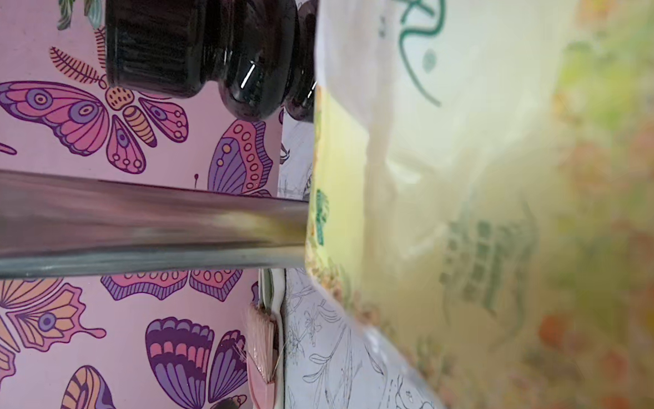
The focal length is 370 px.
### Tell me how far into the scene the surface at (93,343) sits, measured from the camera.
52 centimeters.

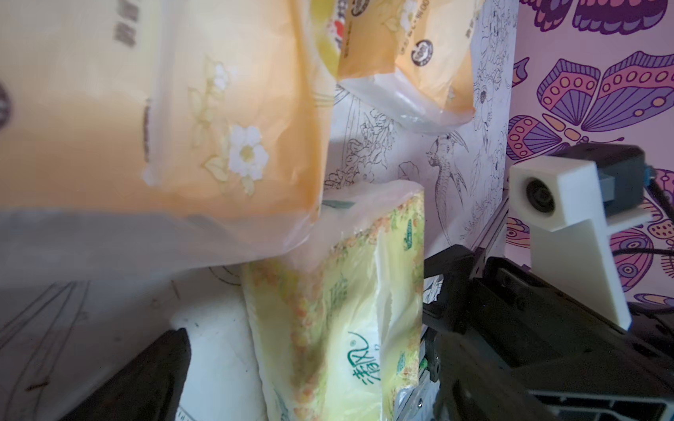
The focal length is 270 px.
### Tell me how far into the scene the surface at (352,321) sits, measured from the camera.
11 centimeters.

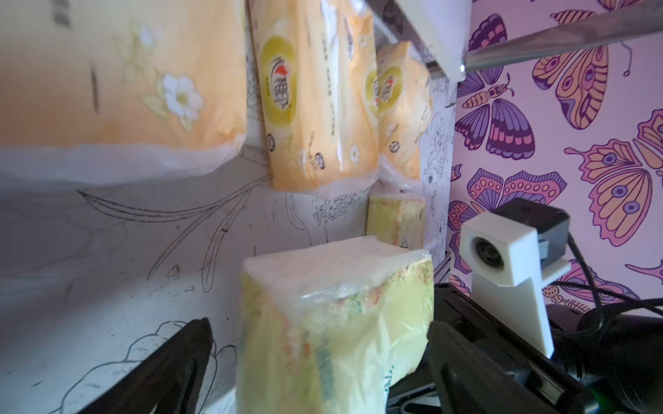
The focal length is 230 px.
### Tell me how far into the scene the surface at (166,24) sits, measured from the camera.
8 centimeters.

